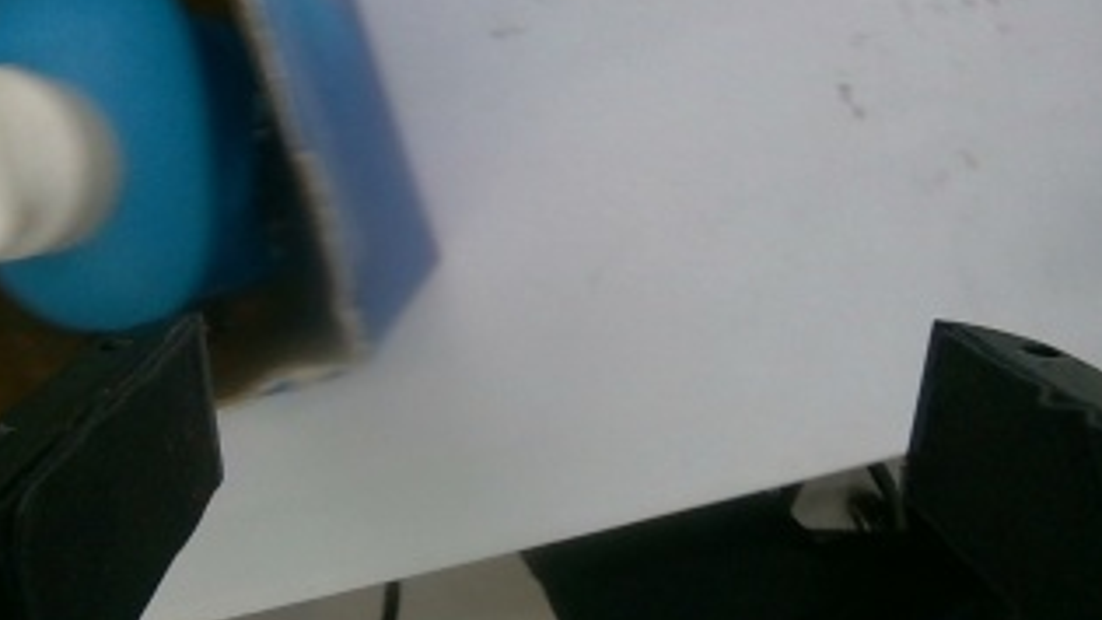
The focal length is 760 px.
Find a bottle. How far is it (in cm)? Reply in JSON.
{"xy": [71, 152], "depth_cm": 13.0}
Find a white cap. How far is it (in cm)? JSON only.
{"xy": [1, 145], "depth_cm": 12.1}
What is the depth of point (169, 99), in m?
0.153
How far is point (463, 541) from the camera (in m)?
0.353
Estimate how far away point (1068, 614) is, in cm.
7.2
